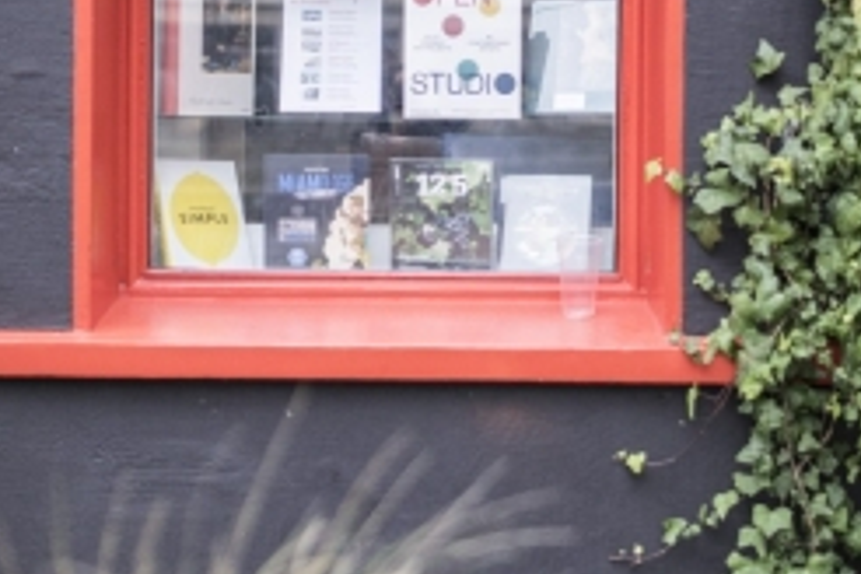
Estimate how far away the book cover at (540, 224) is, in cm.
536.7
